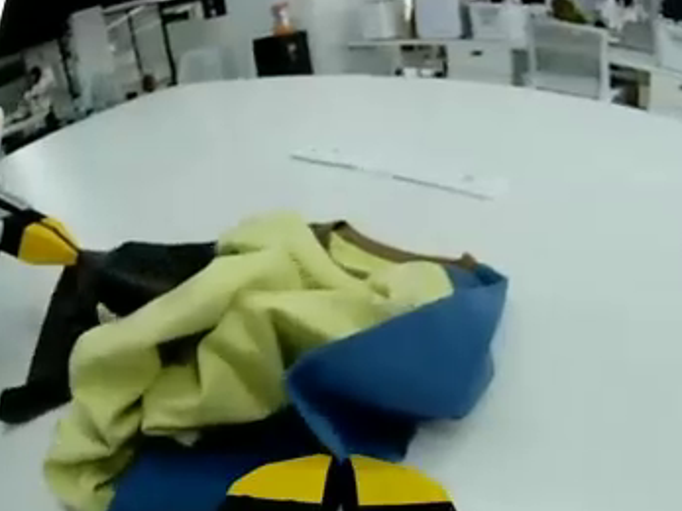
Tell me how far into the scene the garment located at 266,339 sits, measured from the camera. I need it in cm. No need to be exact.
Approximately 17 centimeters
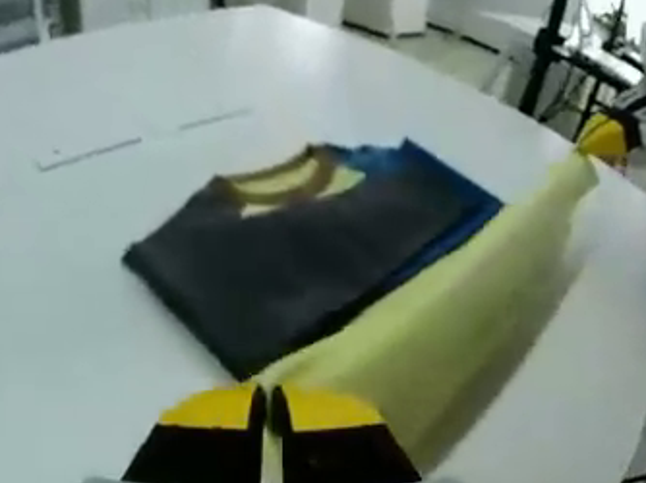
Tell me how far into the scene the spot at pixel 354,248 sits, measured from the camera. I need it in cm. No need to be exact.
Approximately 34 centimeters
